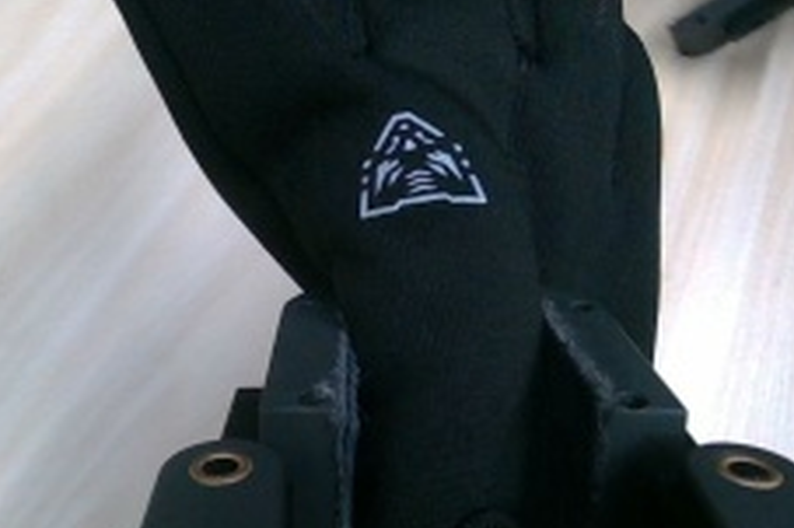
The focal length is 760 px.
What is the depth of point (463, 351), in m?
0.090
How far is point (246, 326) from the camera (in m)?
0.239
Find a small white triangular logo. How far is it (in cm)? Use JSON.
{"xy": [424, 169], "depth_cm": 9.7}
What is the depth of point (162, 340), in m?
0.233
